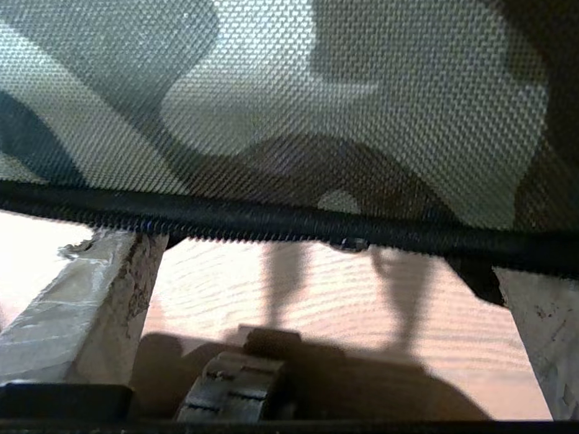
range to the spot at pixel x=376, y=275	30.3 cm
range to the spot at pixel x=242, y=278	34.0 cm
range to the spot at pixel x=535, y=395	30.6 cm
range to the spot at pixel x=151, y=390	43.3 cm
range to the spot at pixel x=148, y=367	41.9 cm
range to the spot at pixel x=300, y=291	32.7 cm
